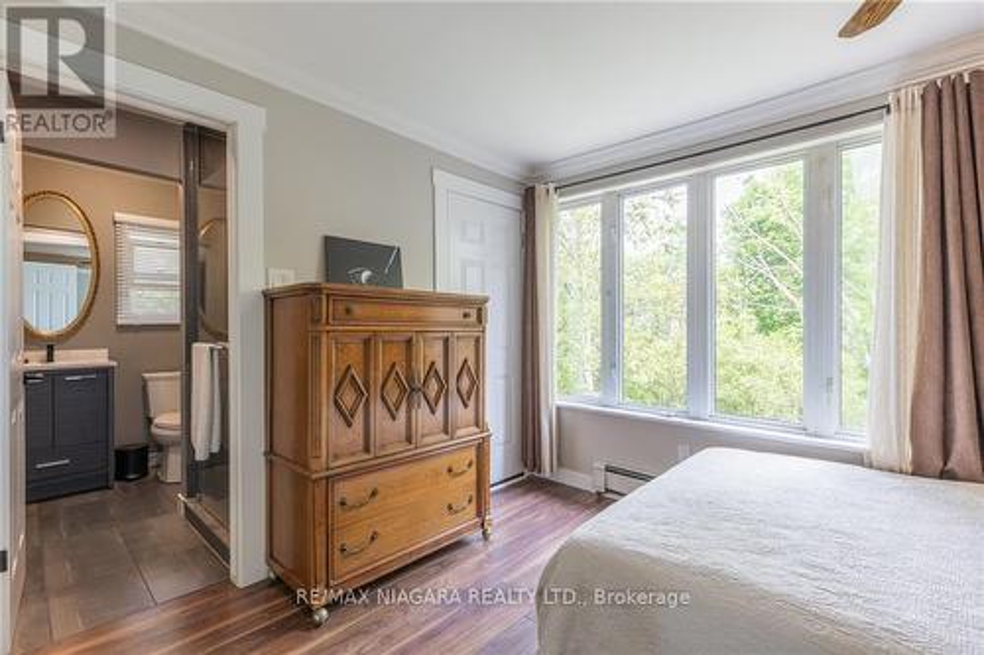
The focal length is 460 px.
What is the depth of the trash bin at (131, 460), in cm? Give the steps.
Endpoints: (131, 443), (131, 481)
True size ≈ 29.4 cm
Size in pixels = 481 - 443 = 38 px
Distance = focal length * true size / size in pixels = 460 * 29.4 / 38 = 355.9 cm
